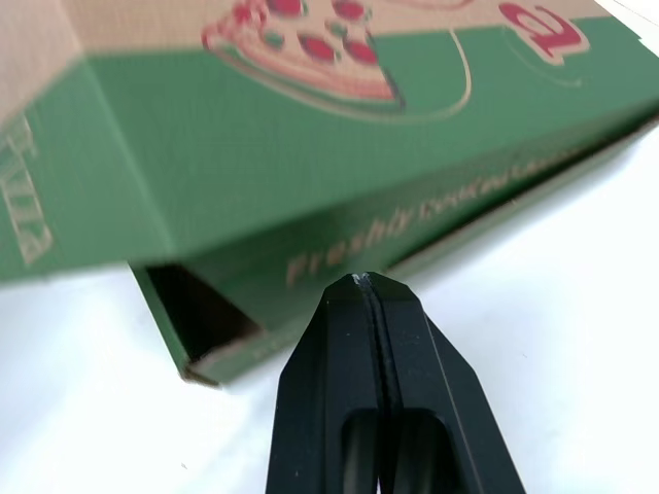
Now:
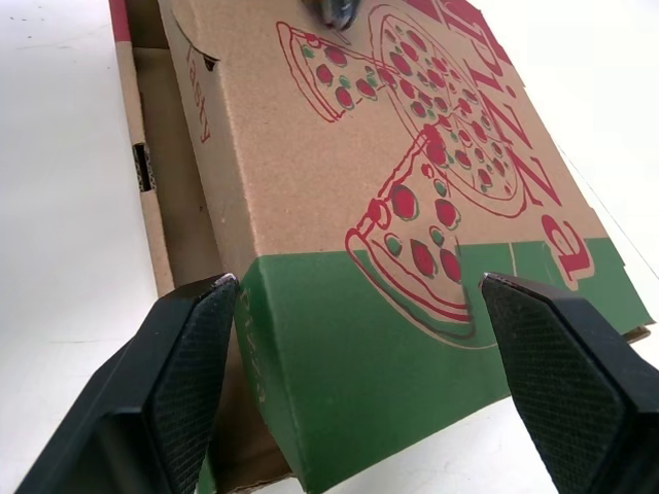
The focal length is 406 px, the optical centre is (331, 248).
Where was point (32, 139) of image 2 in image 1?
out of view
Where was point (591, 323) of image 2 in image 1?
on the gripper
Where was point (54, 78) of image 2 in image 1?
out of view
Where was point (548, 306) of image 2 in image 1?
on the gripper
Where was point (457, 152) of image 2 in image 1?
out of view
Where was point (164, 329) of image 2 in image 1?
on the gripper
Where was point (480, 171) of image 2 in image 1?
out of view
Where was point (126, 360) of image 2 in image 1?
on the gripper
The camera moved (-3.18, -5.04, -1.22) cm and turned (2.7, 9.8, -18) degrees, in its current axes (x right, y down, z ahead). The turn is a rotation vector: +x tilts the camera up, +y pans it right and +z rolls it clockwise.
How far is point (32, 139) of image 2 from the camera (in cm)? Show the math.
Same point in image 1: out of view, so can't triangulate
Estimated depth ~ 17.7 cm
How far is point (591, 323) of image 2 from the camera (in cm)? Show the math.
Same point in image 1: it moves with the camera, so can't triangulate
Estimated depth ~ 6.9 cm
